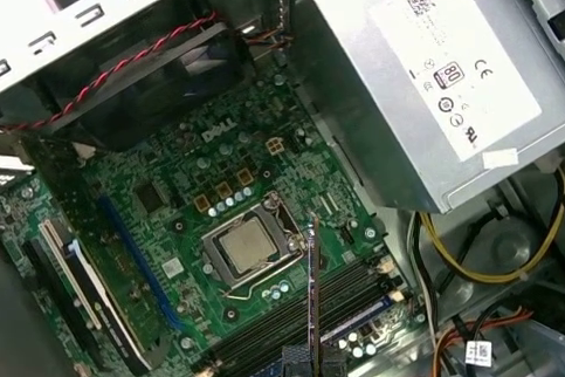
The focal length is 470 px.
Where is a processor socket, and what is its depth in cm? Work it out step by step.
Pixel: (260, 240)
Opposite edges: (215, 269), (293, 220)
Span in pixels = √((293 - 215)² + (269 - 220)²) = 92 px
Real span ≈ 6.6 cm
Distance = focal length × real span / span in pixels = 470 × 6.6 / 92 = 33.7 cm
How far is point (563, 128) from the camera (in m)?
0.203
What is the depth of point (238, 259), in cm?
33.6
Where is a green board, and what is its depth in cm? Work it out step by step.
Pixel: (249, 144)
Opposite edges: (42, 309), (326, 146)
Span in pixels = √((326 - 42)² + (309 - 146)²) = 327 px
Real span ≈ 24.1 cm
Distance = focal length × real span / span in pixels = 470 × 24.1 / 327 = 34.6 cm
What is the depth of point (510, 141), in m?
0.203
